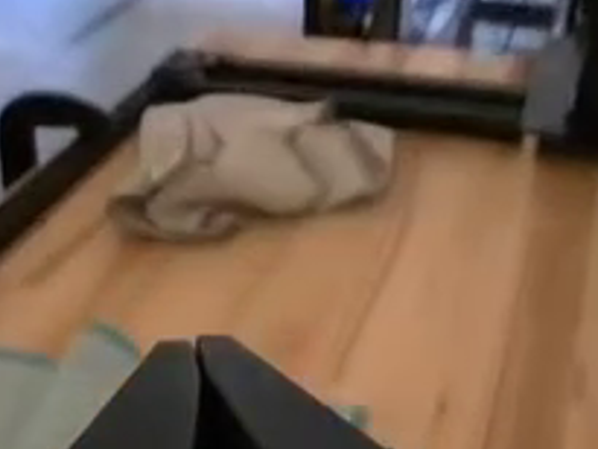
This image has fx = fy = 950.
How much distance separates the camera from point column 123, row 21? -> About 351.3 cm.
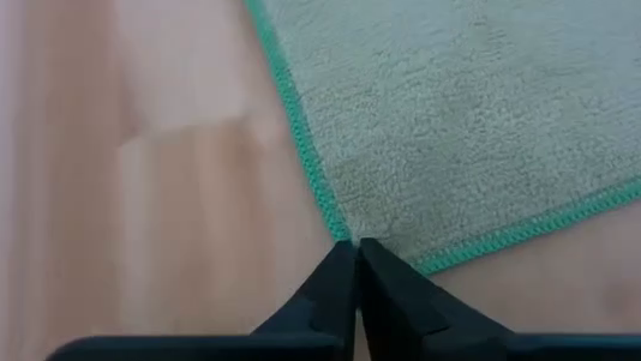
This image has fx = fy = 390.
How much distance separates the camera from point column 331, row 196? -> About 11.3 cm.
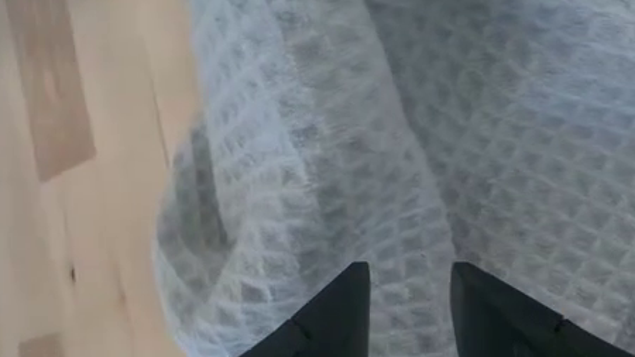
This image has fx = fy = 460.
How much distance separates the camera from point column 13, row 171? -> About 25.6 cm.
